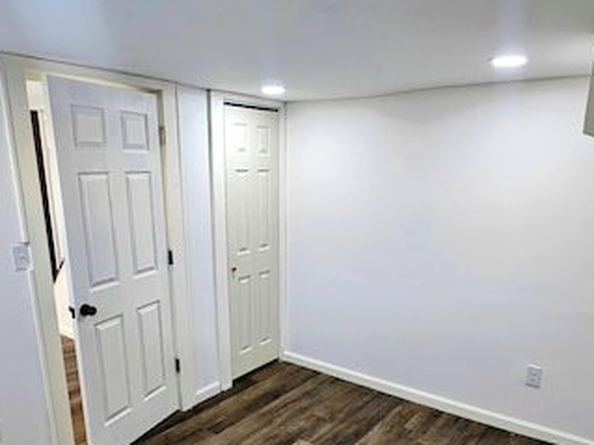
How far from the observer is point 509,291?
2815mm

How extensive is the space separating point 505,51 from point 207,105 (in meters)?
1.83

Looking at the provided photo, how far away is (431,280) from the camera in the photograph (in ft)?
10.2

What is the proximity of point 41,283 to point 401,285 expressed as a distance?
2.19 metres

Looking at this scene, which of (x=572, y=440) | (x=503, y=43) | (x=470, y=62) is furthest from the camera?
(x=572, y=440)

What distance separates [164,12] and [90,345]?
5.63 feet

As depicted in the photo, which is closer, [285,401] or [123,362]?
[123,362]

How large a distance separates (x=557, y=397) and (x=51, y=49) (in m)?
3.16

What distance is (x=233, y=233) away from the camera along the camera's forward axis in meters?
3.44

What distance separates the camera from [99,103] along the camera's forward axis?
2.50 meters

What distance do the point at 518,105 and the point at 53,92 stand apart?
2.39 meters

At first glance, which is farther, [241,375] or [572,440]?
[241,375]

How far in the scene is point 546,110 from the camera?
2641mm

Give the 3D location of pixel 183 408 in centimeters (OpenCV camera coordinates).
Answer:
(-77, 128, 308)

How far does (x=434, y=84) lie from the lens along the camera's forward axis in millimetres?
2865

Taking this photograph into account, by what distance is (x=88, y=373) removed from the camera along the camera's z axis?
2.43 meters

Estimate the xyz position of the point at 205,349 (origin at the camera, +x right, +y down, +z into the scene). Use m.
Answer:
(-0.64, 0.92, 3.26)

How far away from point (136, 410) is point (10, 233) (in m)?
1.23

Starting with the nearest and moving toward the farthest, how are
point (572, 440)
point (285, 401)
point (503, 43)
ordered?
point (503, 43) < point (572, 440) < point (285, 401)

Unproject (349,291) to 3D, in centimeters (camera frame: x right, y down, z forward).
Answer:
(39, 54, 352)

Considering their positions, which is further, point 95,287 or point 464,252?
point 464,252

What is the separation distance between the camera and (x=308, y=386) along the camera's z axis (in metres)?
3.47

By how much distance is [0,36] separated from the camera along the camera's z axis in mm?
1881
